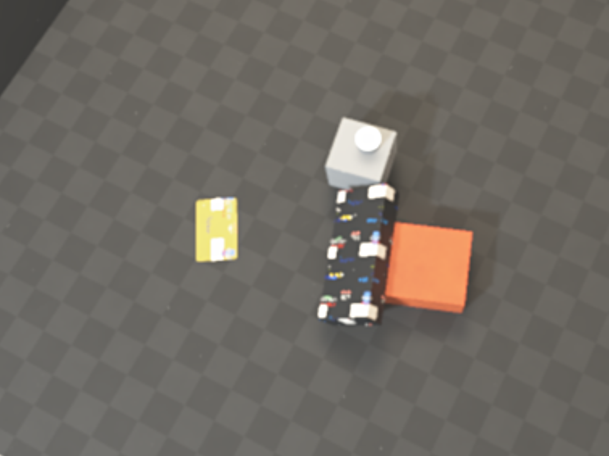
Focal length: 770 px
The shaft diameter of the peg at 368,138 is 3.1 centimetres.
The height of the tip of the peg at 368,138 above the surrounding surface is 1.5 centimetres.
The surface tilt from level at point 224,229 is 0°.
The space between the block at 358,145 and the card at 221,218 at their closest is 12.8 centimetres.
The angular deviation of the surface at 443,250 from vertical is 90°.
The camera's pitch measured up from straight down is 20°.
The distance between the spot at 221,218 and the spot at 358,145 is 21.4 centimetres.
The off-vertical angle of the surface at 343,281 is 55°.
